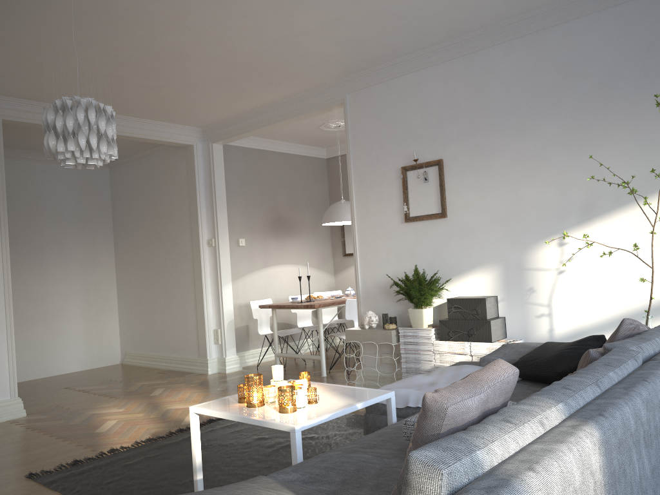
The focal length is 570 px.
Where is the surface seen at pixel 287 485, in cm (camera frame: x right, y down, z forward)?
(-14, 72, 180)

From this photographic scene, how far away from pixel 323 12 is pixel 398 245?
1972 mm

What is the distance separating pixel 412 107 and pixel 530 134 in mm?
1054

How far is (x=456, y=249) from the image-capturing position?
4.50m

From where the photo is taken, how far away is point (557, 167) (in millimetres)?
3963

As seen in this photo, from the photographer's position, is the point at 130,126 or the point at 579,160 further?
the point at 130,126

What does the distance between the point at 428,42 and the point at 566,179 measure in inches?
58.7

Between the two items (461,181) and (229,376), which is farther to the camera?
(229,376)

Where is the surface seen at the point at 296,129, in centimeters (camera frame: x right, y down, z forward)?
(-40, -152, 687)

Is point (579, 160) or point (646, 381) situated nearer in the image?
point (646, 381)

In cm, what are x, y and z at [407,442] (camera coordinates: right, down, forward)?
(29, 69, 213)

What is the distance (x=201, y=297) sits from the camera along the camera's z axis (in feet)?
21.4

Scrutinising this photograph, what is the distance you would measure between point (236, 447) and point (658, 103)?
325 cm

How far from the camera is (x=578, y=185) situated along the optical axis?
3.87m

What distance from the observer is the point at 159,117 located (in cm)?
594

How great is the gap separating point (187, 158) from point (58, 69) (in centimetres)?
224

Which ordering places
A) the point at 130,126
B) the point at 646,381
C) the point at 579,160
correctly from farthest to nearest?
1. the point at 130,126
2. the point at 579,160
3. the point at 646,381

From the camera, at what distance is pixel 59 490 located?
312 centimetres

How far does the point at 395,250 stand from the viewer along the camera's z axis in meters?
4.89

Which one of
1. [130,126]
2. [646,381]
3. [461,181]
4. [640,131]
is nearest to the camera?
[646,381]

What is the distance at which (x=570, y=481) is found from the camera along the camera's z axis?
3.99 ft

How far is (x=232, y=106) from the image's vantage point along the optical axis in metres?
5.71

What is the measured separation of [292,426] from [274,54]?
123 inches
